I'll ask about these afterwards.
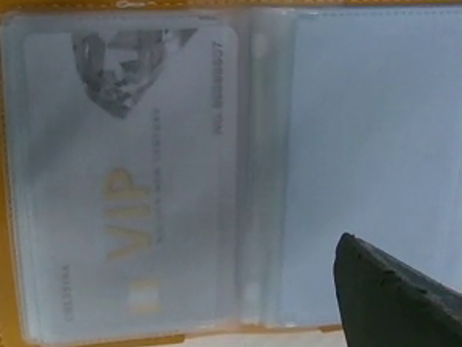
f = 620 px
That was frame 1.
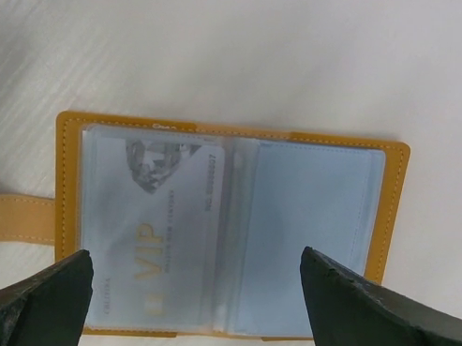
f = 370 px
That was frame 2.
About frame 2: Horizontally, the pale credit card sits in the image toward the left.
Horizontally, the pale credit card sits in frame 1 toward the left.
